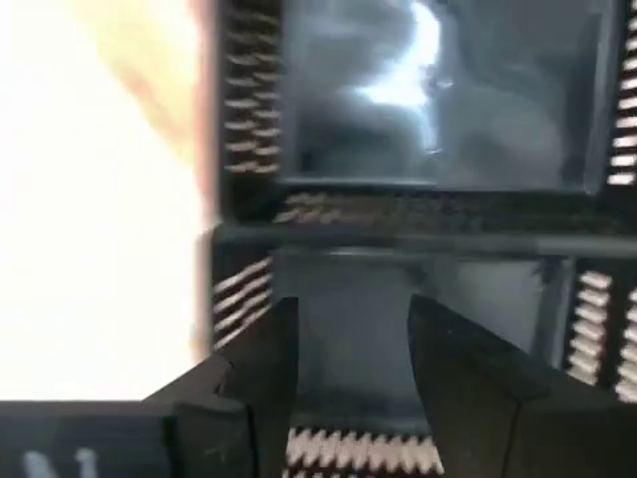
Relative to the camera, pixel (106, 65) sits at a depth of seventeen centimetres.
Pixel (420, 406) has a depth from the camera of eighteen centimetres.
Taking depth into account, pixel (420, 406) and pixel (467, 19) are sixteen centimetres apart.
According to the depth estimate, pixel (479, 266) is seventeen centimetres from the camera.
